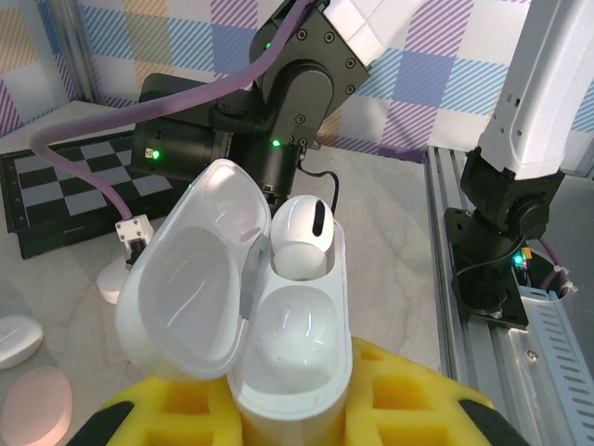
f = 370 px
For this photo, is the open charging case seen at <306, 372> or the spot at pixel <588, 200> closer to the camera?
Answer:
The open charging case seen at <306, 372>.
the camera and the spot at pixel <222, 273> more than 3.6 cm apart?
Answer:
yes
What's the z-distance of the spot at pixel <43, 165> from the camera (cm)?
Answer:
The depth is 48.1 cm.
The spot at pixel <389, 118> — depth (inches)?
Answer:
Roughly 27.5 in from the viewpoint.
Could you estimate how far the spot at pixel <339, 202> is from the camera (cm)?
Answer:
The camera is 54.1 cm from the spot at pixel <339, 202>.
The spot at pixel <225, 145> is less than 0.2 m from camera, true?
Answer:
no
